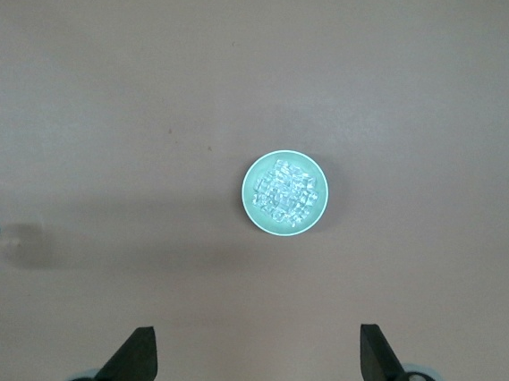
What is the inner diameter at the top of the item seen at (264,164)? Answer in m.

about 0.13 meters

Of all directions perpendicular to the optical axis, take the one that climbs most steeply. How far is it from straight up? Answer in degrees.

about 82 deg

